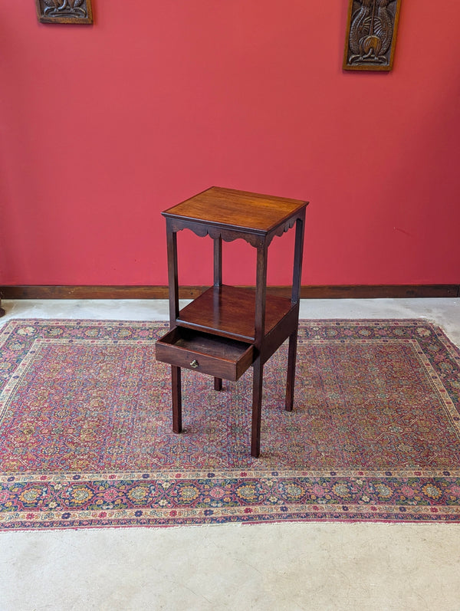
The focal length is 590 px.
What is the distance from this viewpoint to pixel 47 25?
2938mm

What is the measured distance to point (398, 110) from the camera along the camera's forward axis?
10.3ft

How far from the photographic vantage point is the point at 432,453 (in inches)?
91.1

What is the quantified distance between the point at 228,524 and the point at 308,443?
0.53 m

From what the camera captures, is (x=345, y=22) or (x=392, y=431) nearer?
(x=392, y=431)

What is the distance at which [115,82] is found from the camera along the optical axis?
305cm

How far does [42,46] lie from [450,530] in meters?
2.86

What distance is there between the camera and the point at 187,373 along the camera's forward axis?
2.80m

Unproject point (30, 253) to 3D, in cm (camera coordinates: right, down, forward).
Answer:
(-116, -30, 341)

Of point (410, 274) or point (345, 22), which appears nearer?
point (345, 22)

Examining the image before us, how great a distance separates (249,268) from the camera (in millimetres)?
3475

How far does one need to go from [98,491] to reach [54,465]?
24 centimetres

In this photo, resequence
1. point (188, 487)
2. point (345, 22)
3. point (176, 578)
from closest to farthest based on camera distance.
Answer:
1. point (176, 578)
2. point (188, 487)
3. point (345, 22)

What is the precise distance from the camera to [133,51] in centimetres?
300

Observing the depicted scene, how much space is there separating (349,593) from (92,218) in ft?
7.79

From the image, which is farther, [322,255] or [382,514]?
[322,255]

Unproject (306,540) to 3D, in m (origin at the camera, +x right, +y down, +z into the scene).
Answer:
(0.25, 0.77, 1.93)

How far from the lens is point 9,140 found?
10.4 feet

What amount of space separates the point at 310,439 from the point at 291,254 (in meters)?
1.34

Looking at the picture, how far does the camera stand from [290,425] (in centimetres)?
246

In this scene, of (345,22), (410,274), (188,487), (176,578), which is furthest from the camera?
(410,274)

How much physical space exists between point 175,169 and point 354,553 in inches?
85.7

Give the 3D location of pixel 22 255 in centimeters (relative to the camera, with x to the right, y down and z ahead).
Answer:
(-121, -29, 342)
